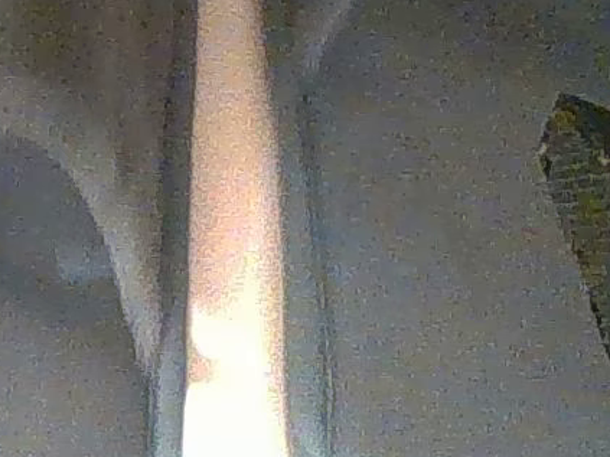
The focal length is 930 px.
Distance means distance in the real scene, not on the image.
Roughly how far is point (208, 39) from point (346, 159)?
3.3cm

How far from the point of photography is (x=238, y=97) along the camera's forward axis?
0.16m

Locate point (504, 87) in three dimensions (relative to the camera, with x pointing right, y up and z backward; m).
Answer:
(0.034, 0.025, -0.171)

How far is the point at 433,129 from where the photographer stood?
169 millimetres

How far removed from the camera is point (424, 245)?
176mm

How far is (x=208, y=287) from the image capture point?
17.3 cm

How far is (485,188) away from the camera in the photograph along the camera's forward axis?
0.17 metres

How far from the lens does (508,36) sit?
0.17 meters

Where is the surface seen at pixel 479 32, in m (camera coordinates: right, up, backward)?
(0.030, 0.035, -0.169)

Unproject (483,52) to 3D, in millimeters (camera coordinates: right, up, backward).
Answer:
(30, 31, -169)

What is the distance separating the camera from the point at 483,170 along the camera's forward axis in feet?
0.57

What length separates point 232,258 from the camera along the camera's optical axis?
170mm

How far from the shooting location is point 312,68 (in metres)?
0.16
